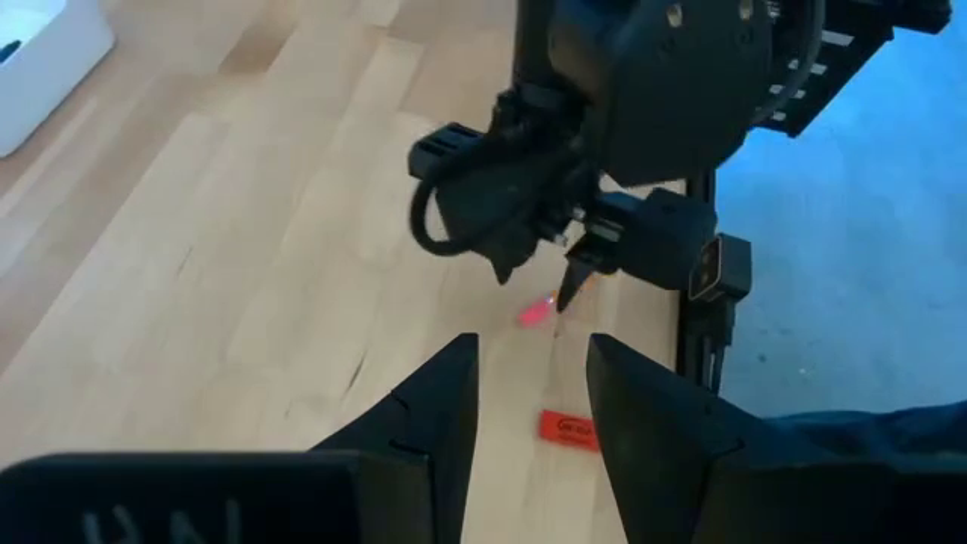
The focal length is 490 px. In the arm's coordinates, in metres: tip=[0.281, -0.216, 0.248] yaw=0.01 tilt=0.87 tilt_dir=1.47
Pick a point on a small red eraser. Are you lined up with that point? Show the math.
Small red eraser: at (565, 429)
Spot straight below the gripper: (458, 488)
Gap right in the picture ≈ 0.074 m
Gap up in the picture ≈ 0.038 m
Picture right, in the arm's axes = (cos(yaw), sin(yaw)) = (cos(0.01), sin(0.01)) = (1.000, 0.010)
Picture up, in the arm's axes = (-sin(yaw), cos(yaw)) = (-0.010, 1.000)
Move = gap right × picture right + gap up × picture up = 0.074 × (1.000, 0.010) + 0.038 × (-0.010, 1.000) = (0.074, 0.039) m
Target = tip + move = (0.281, -0.216) + (0.074, 0.039) = (0.355, -0.177) m
Distance to move = √(0.074² + 0.039²) = 0.084 m
Lined up (within 0.02 m)? 0.084 ≥ 0.02, so no
